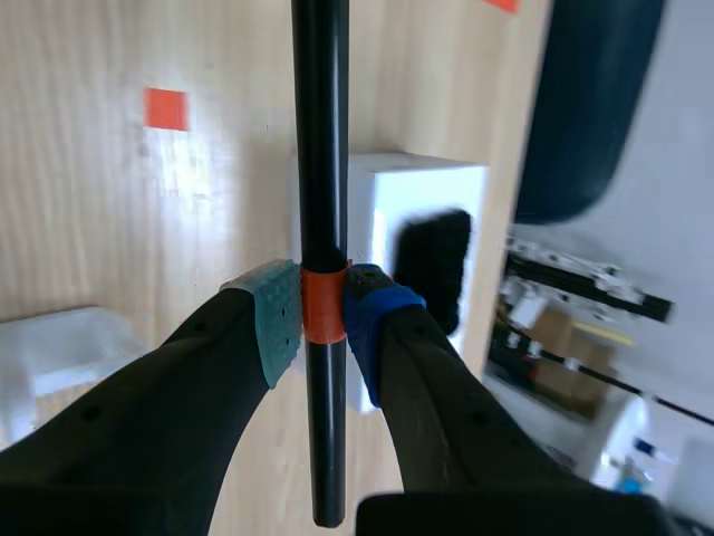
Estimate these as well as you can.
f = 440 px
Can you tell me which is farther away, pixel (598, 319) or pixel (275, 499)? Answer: pixel (598, 319)
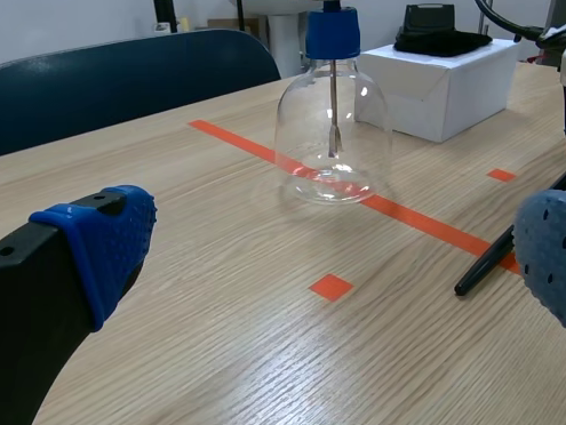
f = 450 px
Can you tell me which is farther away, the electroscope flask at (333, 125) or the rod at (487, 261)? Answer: electroscope flask
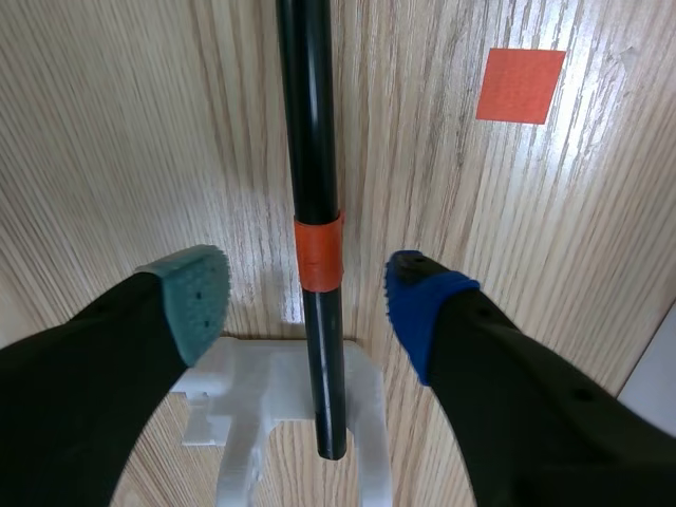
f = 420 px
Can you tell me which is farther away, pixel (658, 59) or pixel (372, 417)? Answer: pixel (372, 417)
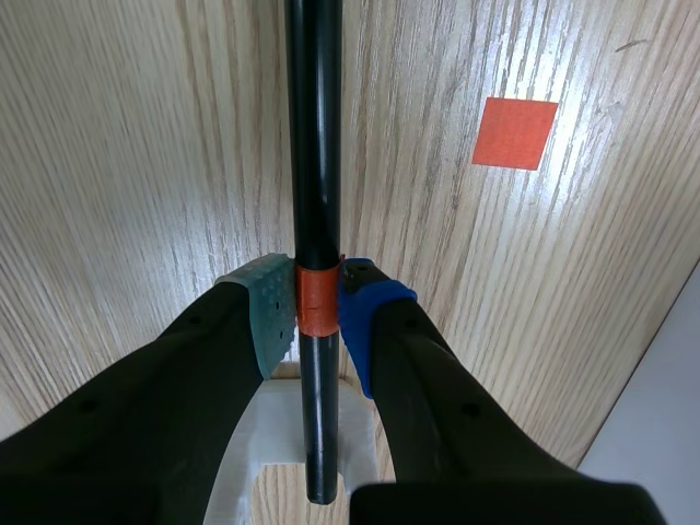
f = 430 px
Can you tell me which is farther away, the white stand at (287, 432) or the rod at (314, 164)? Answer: white stand
